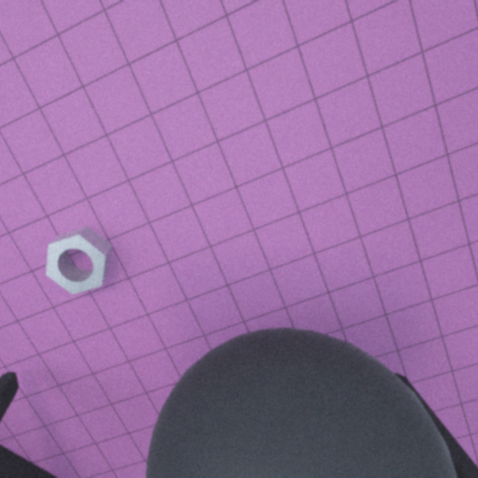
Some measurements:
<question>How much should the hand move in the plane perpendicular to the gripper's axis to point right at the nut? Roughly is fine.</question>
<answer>Adjust 3 cm left and 3 cm up.</answer>
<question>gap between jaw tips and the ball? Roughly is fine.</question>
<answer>5 cm.</answer>
